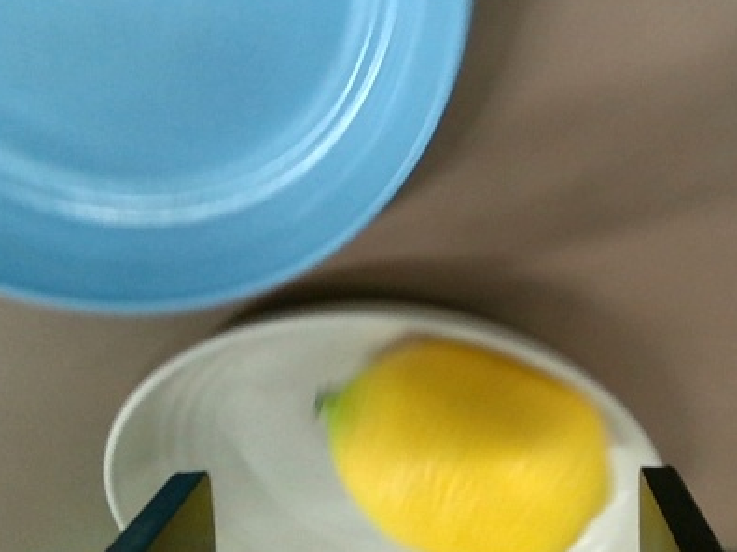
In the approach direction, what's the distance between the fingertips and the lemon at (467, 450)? Around 0.046 metres forward.
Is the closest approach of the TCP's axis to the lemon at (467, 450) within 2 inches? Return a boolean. true
